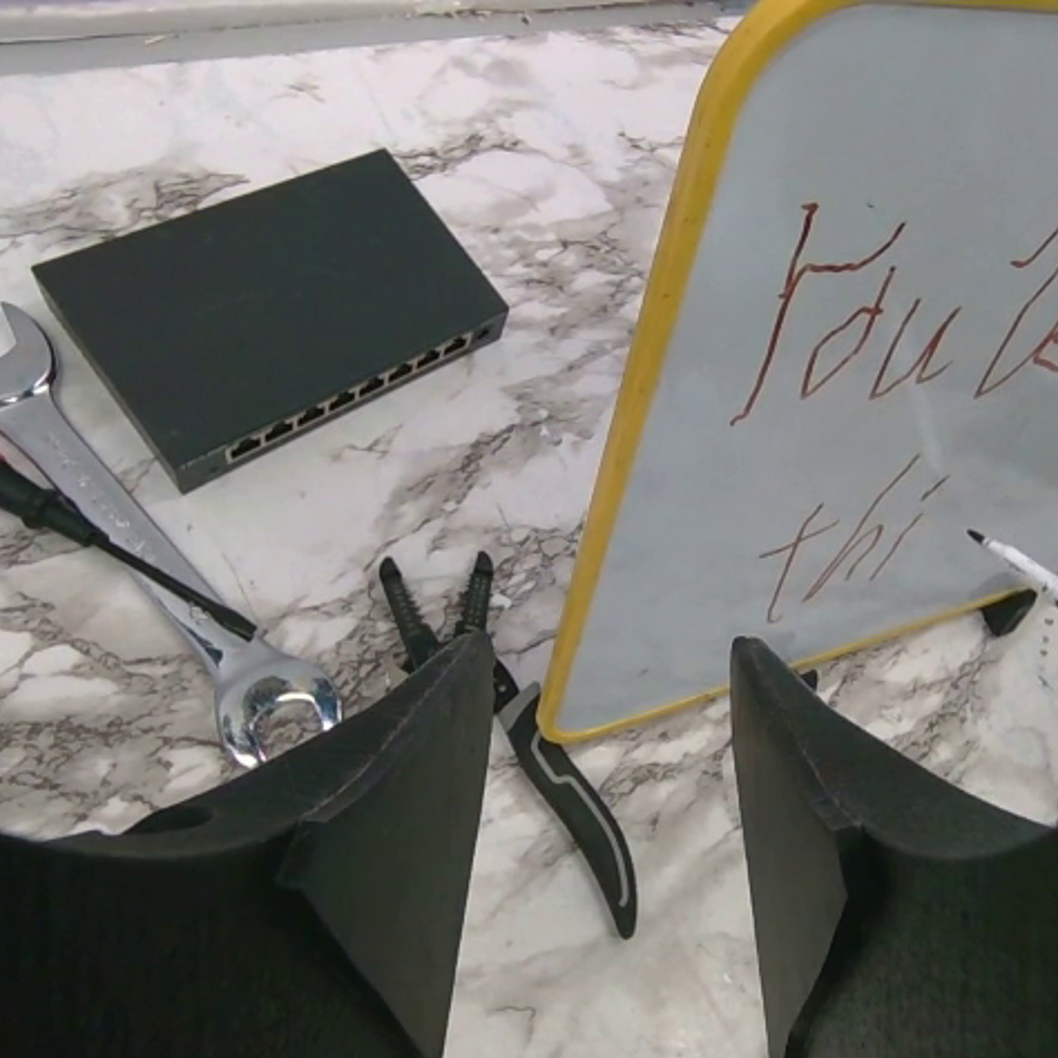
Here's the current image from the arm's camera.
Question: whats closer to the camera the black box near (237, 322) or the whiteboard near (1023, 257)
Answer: whiteboard

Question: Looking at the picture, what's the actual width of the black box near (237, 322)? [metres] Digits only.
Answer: 0.105

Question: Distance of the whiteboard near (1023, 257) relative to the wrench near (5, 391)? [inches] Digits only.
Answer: 14.0

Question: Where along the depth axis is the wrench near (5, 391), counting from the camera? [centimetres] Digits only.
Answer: 32.9

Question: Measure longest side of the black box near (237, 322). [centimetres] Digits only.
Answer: 15.7

